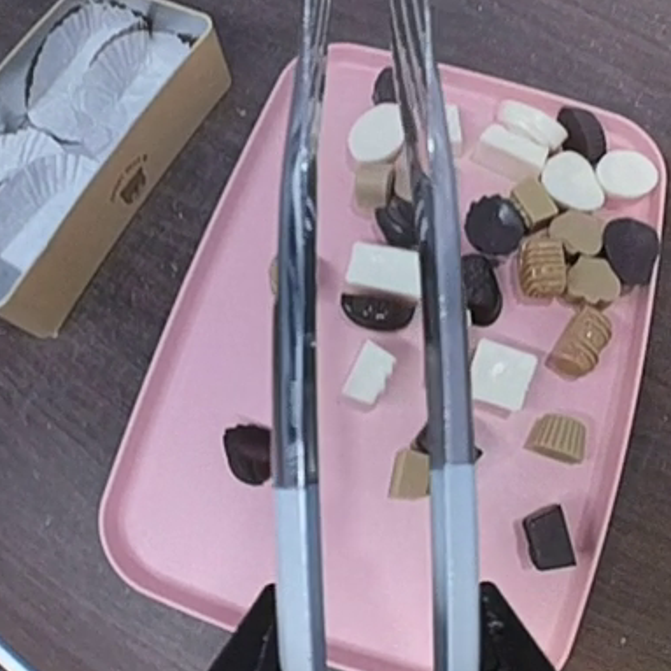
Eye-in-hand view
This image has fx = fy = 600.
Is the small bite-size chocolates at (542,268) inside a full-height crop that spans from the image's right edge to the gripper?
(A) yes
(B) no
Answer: A
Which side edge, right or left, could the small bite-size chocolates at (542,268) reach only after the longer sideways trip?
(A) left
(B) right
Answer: A
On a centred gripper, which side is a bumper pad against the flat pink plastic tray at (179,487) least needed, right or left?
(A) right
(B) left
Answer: A
